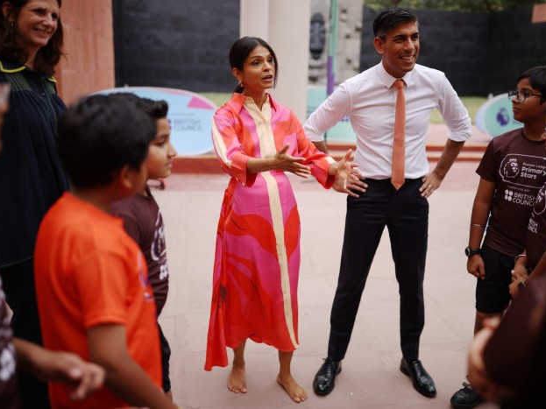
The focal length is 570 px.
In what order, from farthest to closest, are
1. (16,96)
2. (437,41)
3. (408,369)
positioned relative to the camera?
(437,41) > (408,369) > (16,96)

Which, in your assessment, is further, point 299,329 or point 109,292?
point 299,329

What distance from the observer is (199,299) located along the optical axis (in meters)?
3.72

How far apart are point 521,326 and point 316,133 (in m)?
1.92

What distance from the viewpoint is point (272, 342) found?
8.62 ft

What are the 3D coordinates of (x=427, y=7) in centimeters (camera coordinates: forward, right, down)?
(2363, 642, -820)

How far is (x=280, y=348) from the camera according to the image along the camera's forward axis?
2.61 m

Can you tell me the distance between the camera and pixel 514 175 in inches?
91.5

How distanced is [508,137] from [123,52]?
15.4 meters

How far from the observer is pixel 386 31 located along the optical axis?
2.53 m

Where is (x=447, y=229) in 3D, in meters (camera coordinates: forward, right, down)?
(5.47, 1.68, 0.24)

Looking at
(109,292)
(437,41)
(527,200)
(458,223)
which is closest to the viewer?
(109,292)

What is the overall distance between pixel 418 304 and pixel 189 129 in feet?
17.4

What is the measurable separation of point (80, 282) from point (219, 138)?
138 cm

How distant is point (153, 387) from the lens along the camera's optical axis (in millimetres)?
1235

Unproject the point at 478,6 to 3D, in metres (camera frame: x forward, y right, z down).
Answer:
(22.43, 8.10, -7.82)

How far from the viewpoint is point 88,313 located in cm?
114

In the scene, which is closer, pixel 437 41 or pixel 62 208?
pixel 62 208

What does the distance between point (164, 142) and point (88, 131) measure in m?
0.43

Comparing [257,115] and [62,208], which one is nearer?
[62,208]

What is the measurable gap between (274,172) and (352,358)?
45.5 inches

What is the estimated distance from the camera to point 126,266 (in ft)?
3.92

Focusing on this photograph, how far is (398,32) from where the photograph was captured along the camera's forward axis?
2497 millimetres
